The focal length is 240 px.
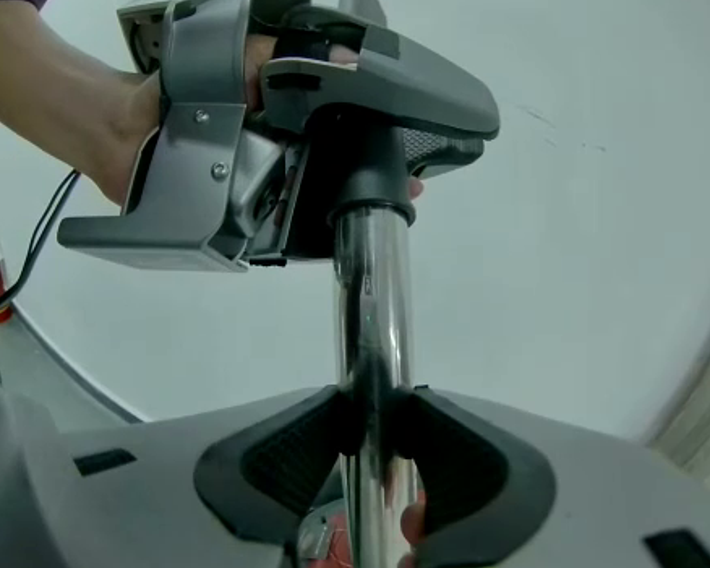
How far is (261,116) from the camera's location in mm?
104

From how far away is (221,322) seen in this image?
32.6 centimetres

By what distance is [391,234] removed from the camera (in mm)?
95

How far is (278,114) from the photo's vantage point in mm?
103

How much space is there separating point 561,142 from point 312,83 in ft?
0.989

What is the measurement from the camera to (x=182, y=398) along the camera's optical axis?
0.384 meters

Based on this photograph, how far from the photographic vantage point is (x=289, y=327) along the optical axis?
313mm

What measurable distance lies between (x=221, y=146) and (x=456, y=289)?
29.0 cm

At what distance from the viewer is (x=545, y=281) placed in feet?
0.903

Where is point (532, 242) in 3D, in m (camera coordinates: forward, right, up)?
(0.259, 0.223, 0.049)

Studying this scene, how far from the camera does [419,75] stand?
87 mm

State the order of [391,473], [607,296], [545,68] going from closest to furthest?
[391,473] → [545,68] → [607,296]

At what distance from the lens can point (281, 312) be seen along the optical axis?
1.009 ft

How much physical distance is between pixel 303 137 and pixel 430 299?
253 mm

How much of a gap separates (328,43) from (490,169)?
0.228 m

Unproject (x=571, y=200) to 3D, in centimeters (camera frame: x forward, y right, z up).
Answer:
(22.9, 27.1, 10.1)

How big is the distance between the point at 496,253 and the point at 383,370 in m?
0.265

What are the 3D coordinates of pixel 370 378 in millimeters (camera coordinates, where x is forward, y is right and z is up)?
(78, 5, -31)

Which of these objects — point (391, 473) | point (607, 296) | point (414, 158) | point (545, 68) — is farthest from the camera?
point (607, 296)

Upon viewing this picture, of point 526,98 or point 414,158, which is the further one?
point 526,98

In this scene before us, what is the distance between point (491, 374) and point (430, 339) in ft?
0.416

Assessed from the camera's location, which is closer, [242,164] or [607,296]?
[242,164]
